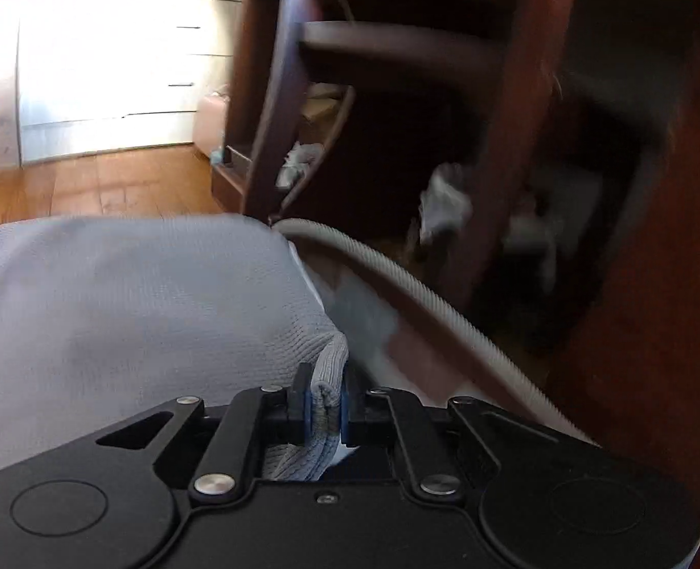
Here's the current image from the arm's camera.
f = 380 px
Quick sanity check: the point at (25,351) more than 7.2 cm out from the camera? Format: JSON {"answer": true}
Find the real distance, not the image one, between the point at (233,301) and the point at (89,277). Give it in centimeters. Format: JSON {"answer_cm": 8.1}
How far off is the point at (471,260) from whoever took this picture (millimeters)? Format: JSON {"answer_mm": 241}
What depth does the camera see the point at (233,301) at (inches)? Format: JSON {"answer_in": 6.8}
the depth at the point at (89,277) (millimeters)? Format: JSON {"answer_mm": 165}
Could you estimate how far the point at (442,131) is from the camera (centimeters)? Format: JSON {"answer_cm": 66.0}
